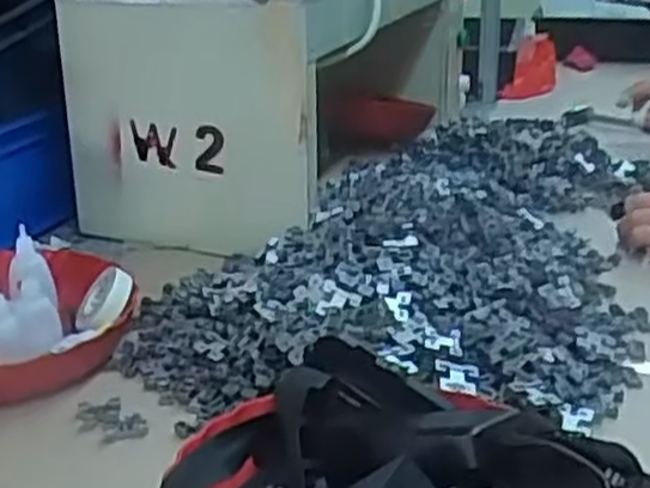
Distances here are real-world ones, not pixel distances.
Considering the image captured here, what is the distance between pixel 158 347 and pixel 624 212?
0.539m

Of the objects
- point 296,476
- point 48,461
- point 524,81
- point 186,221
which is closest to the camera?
point 296,476

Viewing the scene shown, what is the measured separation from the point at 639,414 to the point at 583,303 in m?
0.129

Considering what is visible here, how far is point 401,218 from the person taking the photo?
2.847 ft

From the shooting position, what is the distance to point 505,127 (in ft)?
4.158

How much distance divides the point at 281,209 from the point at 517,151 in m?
0.350

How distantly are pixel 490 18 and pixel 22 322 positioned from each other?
50.31 inches

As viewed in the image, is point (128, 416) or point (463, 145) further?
point (463, 145)

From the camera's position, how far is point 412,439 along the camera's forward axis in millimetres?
535

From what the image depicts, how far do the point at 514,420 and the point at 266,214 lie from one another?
0.524 m

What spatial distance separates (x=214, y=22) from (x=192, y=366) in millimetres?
406

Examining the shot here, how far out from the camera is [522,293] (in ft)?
2.643

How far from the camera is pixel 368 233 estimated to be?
33.69 inches

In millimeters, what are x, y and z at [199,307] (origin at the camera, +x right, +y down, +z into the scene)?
(-116, 59, 847)

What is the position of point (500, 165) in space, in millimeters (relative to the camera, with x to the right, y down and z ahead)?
(221, -99, 1194)

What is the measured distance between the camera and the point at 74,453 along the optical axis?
2.201ft

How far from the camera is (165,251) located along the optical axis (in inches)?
40.45

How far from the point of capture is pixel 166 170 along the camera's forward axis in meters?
1.013

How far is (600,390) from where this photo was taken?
731mm

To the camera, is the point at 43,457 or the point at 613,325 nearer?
the point at 43,457

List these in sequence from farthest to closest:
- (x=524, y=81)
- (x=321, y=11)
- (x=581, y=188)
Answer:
(x=524, y=81)
(x=581, y=188)
(x=321, y=11)

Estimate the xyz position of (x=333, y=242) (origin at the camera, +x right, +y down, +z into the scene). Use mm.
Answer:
(7, -2, 844)

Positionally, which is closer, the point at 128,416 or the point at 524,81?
the point at 128,416
